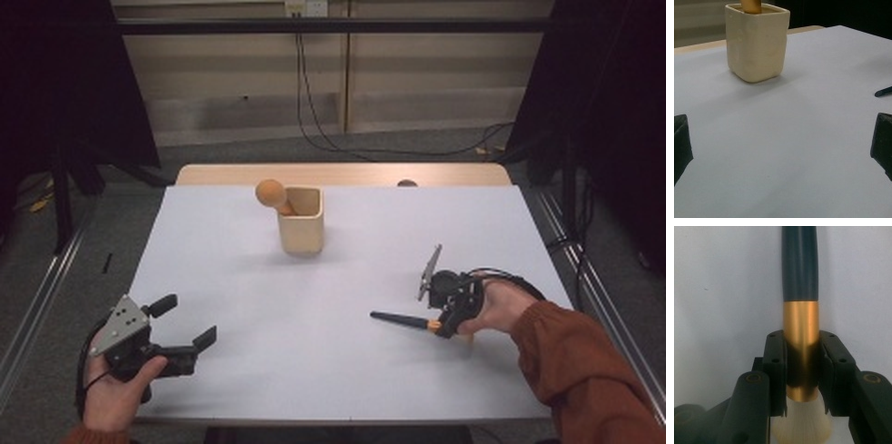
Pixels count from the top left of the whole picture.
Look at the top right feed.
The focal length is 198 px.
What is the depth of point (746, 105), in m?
0.284
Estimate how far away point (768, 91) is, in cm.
31.6
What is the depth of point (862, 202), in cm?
17.4
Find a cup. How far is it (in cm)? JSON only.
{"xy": [757, 41], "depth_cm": 28.4}
